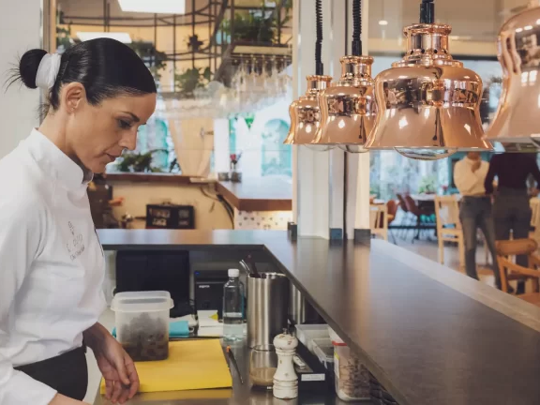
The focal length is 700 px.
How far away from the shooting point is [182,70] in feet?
16.4

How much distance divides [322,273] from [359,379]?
1.97ft

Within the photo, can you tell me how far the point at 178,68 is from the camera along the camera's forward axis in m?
4.98

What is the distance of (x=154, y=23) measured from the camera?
15.7 ft

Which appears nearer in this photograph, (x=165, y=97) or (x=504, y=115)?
(x=504, y=115)

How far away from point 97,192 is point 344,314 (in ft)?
12.9

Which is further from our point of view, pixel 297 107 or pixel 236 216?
pixel 236 216

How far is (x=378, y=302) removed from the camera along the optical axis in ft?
6.22

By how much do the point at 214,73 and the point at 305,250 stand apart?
2.48 meters

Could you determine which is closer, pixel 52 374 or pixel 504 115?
pixel 504 115

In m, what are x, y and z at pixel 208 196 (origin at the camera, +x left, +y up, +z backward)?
(0.48, 0.05, -5.51)

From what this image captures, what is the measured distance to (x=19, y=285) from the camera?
135cm

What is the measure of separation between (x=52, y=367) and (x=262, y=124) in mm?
3841

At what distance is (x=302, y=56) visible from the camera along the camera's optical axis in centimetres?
341

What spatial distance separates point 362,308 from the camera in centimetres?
181

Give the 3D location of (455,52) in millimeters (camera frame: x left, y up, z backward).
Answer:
(-1914, 1546, -7167)

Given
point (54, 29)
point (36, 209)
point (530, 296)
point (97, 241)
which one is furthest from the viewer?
point (530, 296)

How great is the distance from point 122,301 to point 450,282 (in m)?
1.09

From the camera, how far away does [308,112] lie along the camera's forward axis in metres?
2.03

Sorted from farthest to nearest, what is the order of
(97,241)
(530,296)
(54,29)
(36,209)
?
(530,296)
(54,29)
(97,241)
(36,209)

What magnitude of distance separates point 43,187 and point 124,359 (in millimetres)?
550

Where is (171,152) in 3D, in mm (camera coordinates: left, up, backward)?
(733, 372, -5195)

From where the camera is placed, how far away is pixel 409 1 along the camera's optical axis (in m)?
6.26
